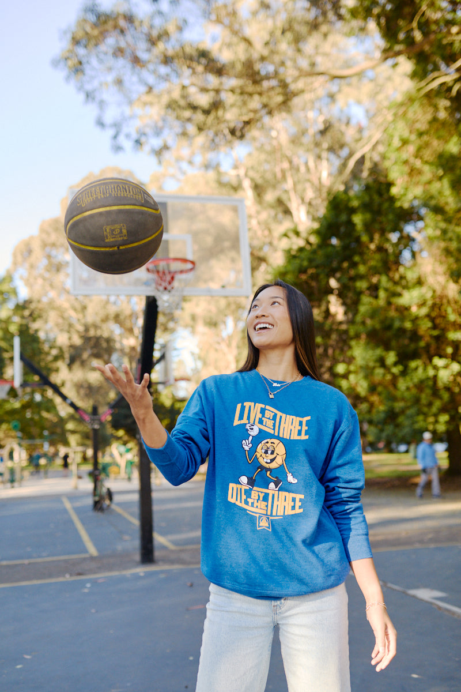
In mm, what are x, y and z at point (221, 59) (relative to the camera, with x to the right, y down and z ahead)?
(-203, -6509, 13664)

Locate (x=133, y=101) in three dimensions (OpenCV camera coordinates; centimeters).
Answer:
(-225, -566, 1392)

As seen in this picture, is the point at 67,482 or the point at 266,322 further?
the point at 67,482

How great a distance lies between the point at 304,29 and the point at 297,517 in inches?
557

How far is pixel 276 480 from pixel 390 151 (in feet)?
51.8

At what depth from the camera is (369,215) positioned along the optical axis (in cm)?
1720

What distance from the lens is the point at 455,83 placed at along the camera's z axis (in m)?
13.4

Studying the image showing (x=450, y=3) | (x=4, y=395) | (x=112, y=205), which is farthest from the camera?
(x=4, y=395)

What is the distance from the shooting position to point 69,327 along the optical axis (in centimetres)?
2950

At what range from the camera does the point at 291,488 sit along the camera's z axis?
6.78ft

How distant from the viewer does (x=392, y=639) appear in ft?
6.66

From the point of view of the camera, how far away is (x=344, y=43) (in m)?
17.2

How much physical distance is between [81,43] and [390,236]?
381 inches

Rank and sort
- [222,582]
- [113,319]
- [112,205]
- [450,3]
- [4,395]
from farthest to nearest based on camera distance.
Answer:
[113,319] → [4,395] → [450,3] → [112,205] → [222,582]

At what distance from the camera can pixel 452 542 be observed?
8.72 meters

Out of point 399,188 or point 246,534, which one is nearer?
point 246,534

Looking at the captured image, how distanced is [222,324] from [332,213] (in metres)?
10.6

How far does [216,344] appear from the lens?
28.4 metres

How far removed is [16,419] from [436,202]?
110ft

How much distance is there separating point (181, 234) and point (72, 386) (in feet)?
83.3

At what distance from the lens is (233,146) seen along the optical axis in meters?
15.7

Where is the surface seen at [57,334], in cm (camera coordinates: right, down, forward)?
(-892, -58, 3095)

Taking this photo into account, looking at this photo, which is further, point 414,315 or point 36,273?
point 36,273
